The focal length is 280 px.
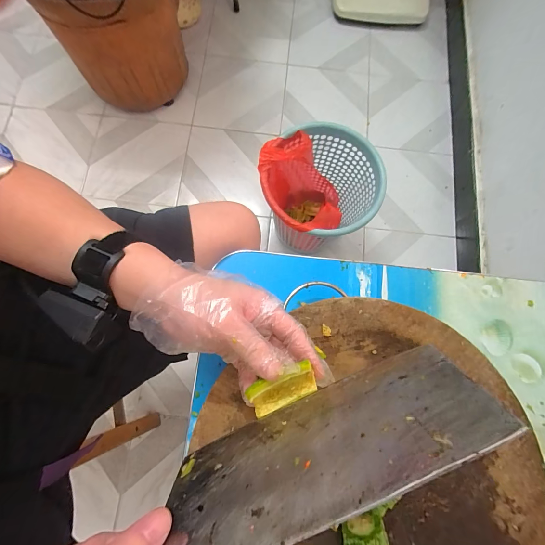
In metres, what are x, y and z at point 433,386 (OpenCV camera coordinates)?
(0.096, 0.068, 0.169)

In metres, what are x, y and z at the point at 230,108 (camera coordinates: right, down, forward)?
(-0.148, -0.584, 1.013)

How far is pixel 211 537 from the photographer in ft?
0.502

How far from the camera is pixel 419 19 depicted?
3.518 feet

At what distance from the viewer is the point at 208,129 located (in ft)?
3.192

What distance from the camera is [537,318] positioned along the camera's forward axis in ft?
1.184

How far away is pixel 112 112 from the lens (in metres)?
0.967

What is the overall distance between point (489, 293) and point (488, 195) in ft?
1.898

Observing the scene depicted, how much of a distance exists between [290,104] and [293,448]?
109.9 cm

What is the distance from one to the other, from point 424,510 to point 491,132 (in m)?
0.958

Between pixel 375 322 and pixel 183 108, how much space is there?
1.012 metres

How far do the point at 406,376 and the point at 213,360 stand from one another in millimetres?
223

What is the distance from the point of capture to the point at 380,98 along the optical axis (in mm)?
1004

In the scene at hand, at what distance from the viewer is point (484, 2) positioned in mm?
998

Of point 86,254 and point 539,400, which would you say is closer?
point 86,254

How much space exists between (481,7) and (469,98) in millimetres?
439

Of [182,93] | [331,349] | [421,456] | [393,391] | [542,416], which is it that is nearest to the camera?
[421,456]

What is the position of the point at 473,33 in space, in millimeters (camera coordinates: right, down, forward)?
(767, -910, 1082)

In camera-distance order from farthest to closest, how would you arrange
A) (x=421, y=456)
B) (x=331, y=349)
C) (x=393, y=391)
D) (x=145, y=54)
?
(x=145, y=54)
(x=331, y=349)
(x=393, y=391)
(x=421, y=456)

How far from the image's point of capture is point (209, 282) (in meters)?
0.233

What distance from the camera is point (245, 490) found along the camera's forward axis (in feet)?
0.552

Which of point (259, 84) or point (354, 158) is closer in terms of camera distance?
point (354, 158)

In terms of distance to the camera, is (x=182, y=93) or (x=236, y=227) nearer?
(x=236, y=227)
